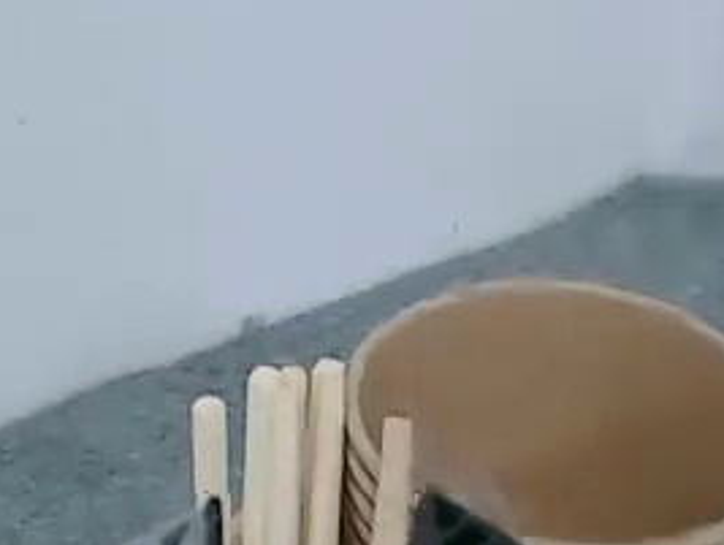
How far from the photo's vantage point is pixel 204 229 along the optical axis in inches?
19.53

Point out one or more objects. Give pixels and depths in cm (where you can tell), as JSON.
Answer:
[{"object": "paper cups", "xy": [584, 416], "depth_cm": 25.7}, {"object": "wooden chopsticks", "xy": [291, 486]}]

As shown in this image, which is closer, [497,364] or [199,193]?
[497,364]

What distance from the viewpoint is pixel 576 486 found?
0.857ft

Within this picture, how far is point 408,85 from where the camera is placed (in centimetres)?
54.0

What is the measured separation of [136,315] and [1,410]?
64 mm

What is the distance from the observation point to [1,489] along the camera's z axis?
1.470ft

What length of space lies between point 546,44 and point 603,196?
0.13m

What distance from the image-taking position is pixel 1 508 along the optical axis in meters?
0.44

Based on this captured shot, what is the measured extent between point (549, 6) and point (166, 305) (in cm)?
23.1

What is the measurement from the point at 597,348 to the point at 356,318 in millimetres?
310

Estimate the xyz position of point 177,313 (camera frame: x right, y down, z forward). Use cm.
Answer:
(-7.6, 1.7, 50.4)

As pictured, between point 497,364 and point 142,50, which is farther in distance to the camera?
point 142,50

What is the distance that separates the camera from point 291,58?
0.49 metres

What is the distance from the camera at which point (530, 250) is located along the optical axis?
64.0cm

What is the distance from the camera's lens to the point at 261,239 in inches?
20.43

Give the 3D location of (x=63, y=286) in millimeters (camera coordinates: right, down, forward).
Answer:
(-113, 5, 464)
